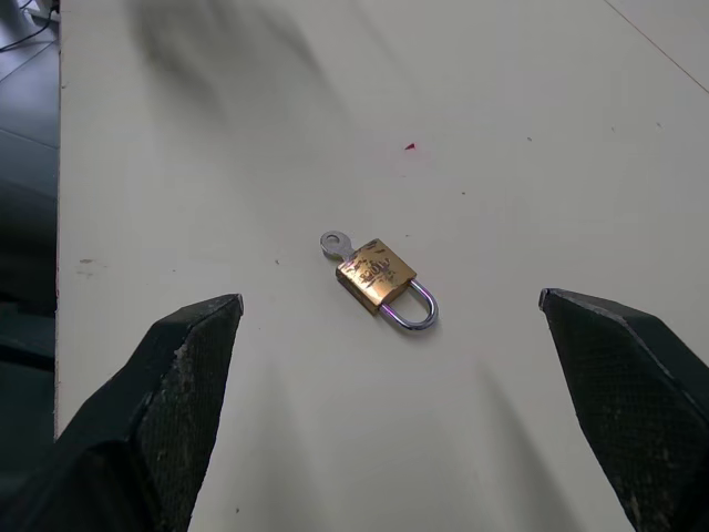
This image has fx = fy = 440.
- How far away does the padlock seen at (x=377, y=273) sit from the point where this was shot? Reply in plain English.
- About 17.4 cm from the camera.
- Is it point (x=100, y=257) or point (x=193, y=340) that's farther from the camera? Reply in plain English.
- point (x=100, y=257)
- How far does the camera sit from the key seen at (x=334, y=243)? Reply in plain English.
- It's roughly 18.5 cm from the lens.
- Find the depth of point (x=321, y=38). Reply in plain English.
- Around 26.0 cm.
- Tell me the distance between the camera and point (x=429, y=165). Reply in plain English.
- Around 21.6 cm.
- How far from the padlock seen at (x=377, y=273) is the key seen at (x=334, y=243)? Reply in plain English.
- Close to 2.4 cm.
- Distance between point (x=429, y=165) and point (x=461, y=413) please
Reply in plain English.
- 11.9 cm
